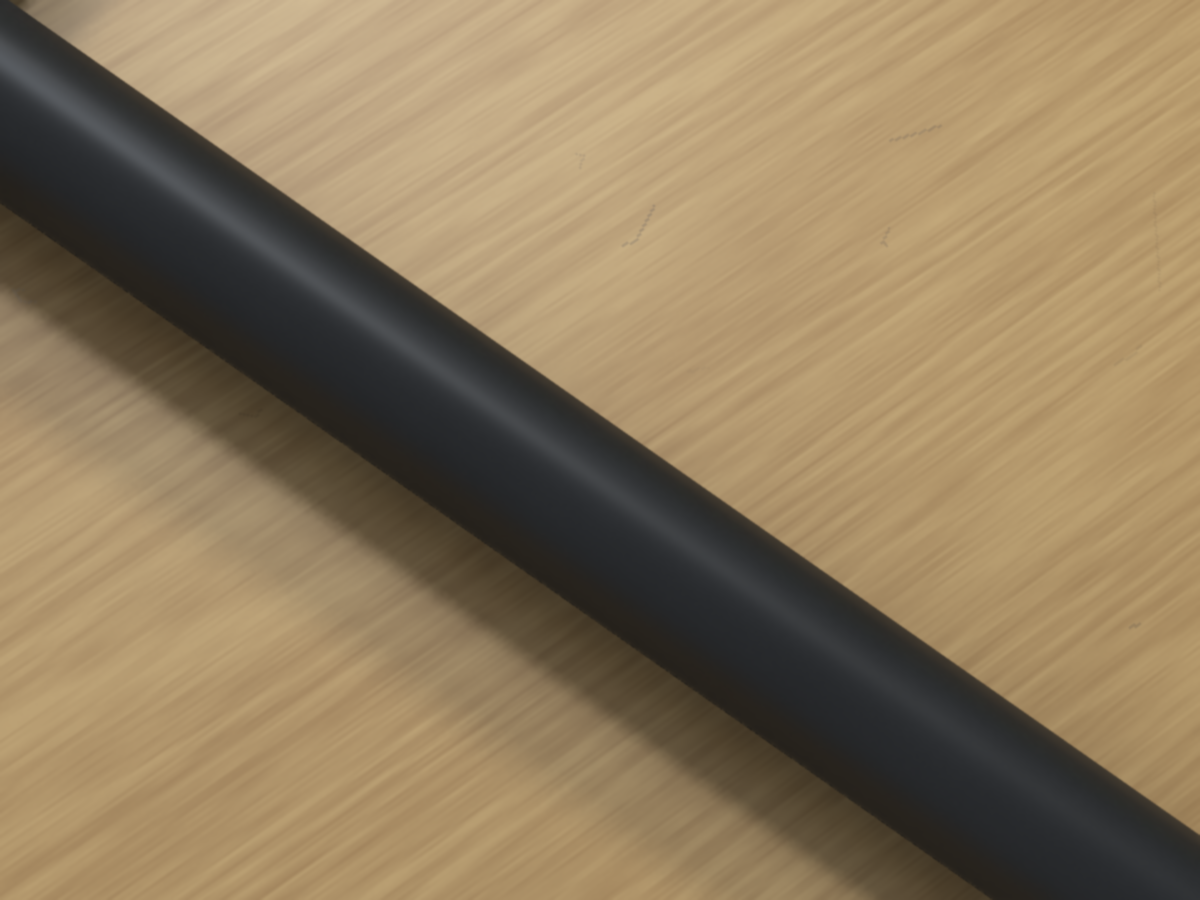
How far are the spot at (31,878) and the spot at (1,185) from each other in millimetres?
99mm.
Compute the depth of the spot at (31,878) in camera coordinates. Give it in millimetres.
513mm.
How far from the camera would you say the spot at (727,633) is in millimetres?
516mm.
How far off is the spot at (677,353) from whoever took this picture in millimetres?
551mm.
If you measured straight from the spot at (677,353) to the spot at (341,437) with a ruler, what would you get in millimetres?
57mm.
